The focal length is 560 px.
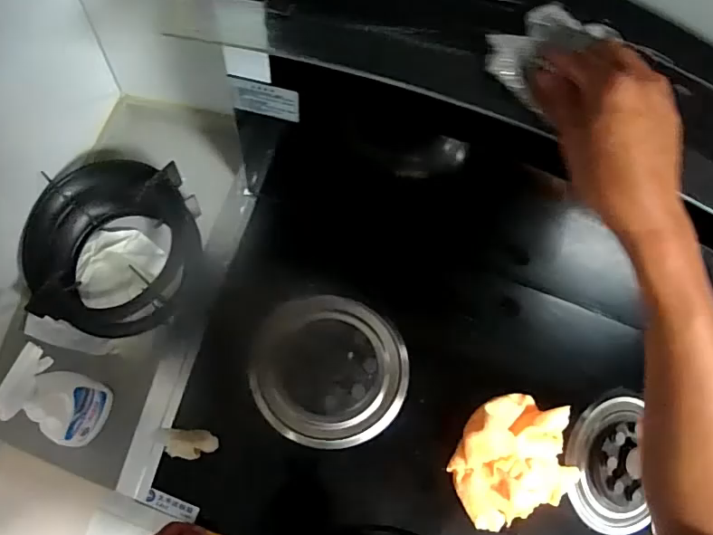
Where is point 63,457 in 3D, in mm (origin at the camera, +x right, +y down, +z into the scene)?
(-425, 276, 696)

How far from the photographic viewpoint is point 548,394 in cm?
93.2

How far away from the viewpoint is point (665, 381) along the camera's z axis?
0.327m

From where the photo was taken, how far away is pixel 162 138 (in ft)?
2.825

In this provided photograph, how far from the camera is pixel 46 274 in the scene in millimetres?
657

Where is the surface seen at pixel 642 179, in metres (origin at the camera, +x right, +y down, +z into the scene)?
(0.176, -0.057, 0.305)

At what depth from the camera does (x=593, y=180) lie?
12.75 inches

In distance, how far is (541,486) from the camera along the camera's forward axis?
73.9cm

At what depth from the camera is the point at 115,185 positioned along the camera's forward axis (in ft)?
2.455

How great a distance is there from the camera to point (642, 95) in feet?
0.987

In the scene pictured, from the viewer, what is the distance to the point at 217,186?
85.5 centimetres
